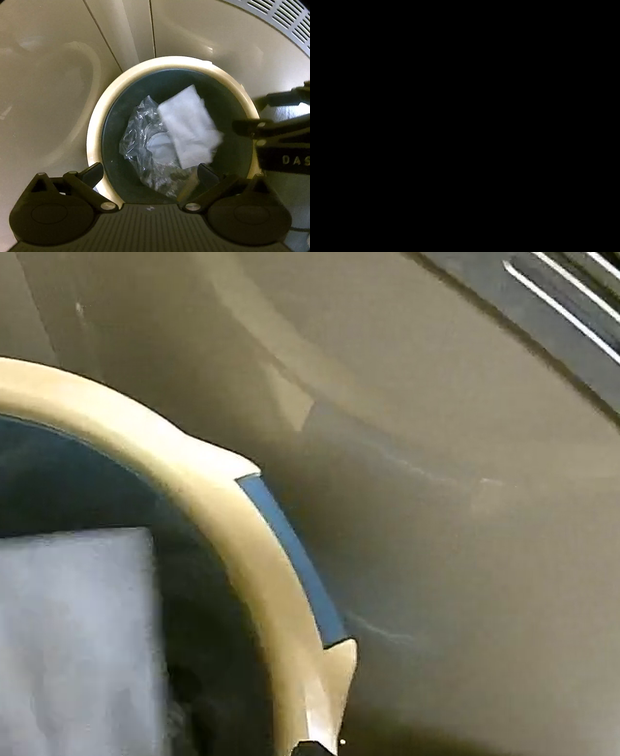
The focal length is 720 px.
i need the depth for the surface at x=0, y=341
[A] 6.1 inches
[B] 12.6 inches
[B] 12.6 inches
i need the depth for the surface at x=441, y=574
[A] 5.5 inches
[B] 10.8 inches
[B] 10.8 inches
i need the depth for the surface at x=366, y=370
[A] 5.2 inches
[B] 9.0 inches
[B] 9.0 inches
